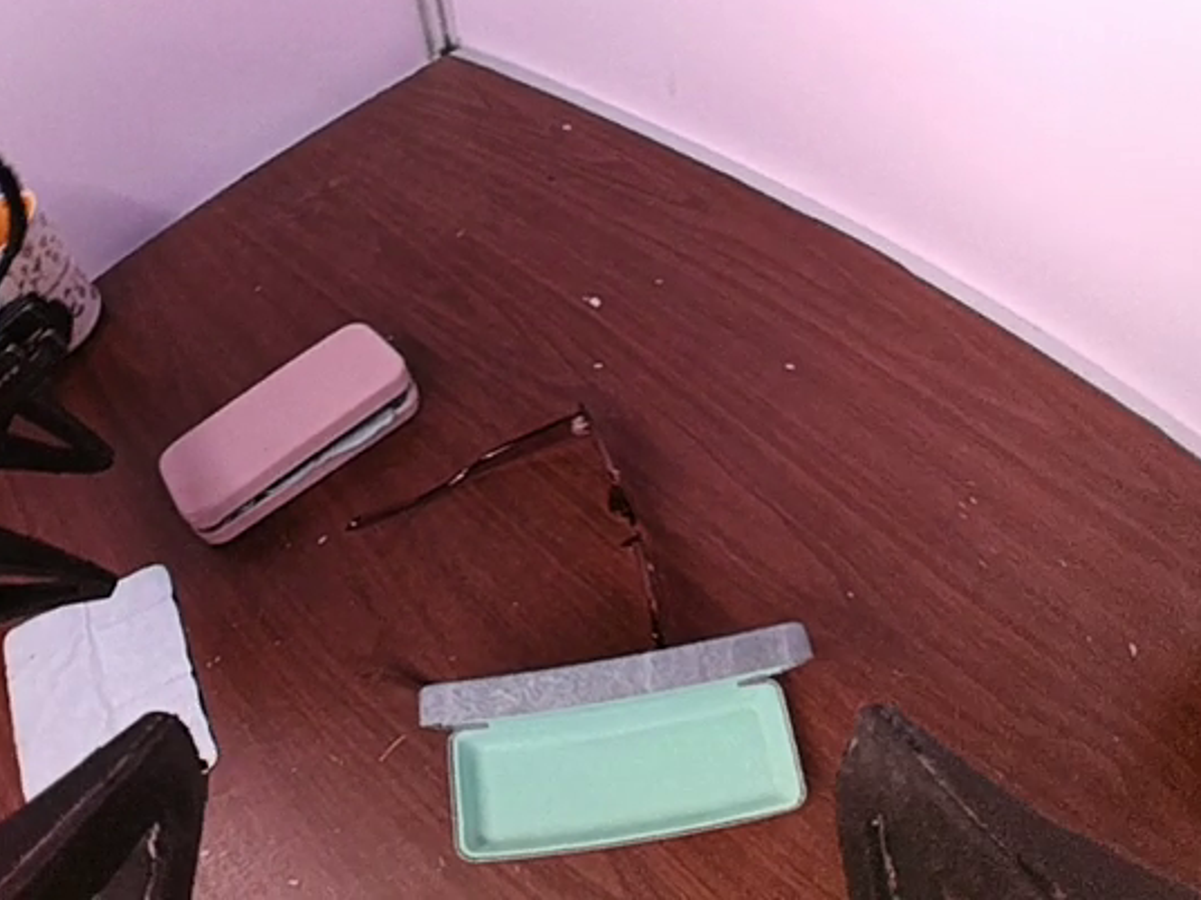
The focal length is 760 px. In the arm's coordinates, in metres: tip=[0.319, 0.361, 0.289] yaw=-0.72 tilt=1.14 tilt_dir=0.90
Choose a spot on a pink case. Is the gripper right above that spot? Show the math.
Pink case: at (343, 395)
Spot straight below the gripper: (585, 867)
Gap right in the picture ≈ -0.125 m
Gap up in the picture ≈ 0.259 m
Picture right, in the arm's axes = (cos(yaw), sin(yaw)) = (cos(-0.72), sin(-0.72)) = (0.752, -0.659)
Picture up, in the arm's axes = (-sin(yaw), cos(yaw)) = (0.659, 0.752)
Move = gap right × picture right + gap up × picture up = -0.125 × (0.752, -0.659) + 0.259 × (0.659, 0.752) = (0.077, 0.277) m
Goal = tip + move = (0.319, 0.361) + (0.077, 0.277) = (0.396, 0.638) m
Length of the move = √(0.077² + 0.277²) = 0.288 m
Lined up (within 0.02 m)? 0.288 ≥ 0.02, so no
